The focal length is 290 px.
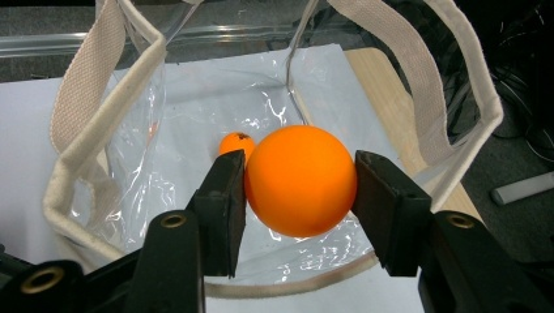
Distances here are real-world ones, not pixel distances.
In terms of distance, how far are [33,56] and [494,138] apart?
1962 mm

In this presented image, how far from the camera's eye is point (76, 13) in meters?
1.142

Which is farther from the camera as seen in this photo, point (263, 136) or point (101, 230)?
point (263, 136)

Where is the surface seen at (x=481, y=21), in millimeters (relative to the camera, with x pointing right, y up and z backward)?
(890, 586, -1223)

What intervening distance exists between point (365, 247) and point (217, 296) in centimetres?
28.4

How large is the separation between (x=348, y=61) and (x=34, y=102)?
40.9cm

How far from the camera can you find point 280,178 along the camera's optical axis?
3.35 inches

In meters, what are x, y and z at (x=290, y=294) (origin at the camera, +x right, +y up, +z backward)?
(0.005, -0.044, -0.091)

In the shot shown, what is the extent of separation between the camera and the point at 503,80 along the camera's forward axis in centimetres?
148.6

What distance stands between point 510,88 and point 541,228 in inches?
28.95

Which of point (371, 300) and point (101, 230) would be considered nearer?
point (101, 230)

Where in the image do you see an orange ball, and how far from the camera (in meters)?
(301,179), 0.084 meters

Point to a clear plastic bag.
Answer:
(196,118)

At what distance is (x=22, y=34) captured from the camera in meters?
1.064

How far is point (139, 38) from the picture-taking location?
0.514ft

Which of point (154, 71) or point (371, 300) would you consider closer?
point (154, 71)

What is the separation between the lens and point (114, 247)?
6.8 centimetres

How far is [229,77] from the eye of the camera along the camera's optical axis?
0.371m

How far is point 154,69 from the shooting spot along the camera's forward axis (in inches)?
5.33
